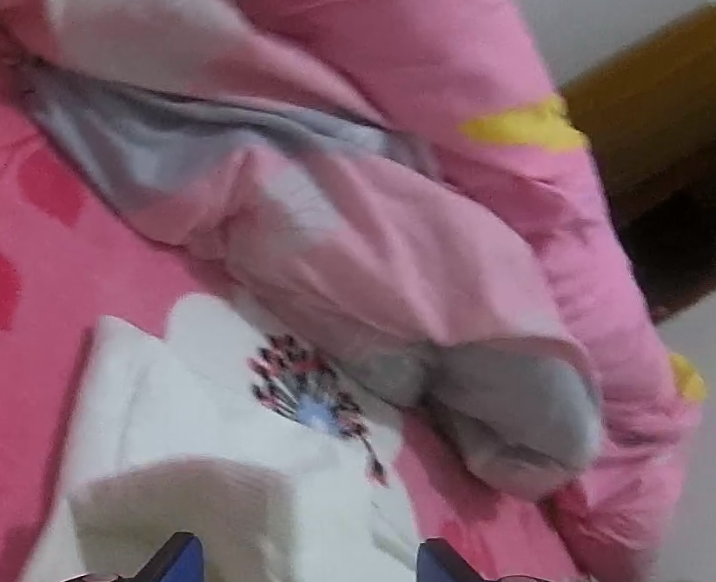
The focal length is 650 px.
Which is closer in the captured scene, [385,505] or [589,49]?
[385,505]

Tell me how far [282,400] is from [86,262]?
0.150m

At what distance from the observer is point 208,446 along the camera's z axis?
27.5cm

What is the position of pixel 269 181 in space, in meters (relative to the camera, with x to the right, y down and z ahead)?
(-0.049, -0.063, 0.363)

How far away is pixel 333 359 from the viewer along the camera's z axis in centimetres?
47.0

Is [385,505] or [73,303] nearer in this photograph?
[73,303]

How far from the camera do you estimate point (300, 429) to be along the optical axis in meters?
0.351

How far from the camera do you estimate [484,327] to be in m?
0.433

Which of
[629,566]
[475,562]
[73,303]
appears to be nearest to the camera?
[73,303]

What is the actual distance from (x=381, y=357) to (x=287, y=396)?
95 mm

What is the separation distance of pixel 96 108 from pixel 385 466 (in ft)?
1.025

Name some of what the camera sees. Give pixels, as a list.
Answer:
- white garment (257, 453)

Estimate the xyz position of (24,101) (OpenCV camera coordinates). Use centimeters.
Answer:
(-18.4, -11.5, 32.6)

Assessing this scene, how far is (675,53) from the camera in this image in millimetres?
2060

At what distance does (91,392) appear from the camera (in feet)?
0.788

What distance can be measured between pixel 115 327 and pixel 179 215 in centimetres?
10.2

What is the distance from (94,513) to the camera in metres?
0.191

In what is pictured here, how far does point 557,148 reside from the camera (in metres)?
0.511
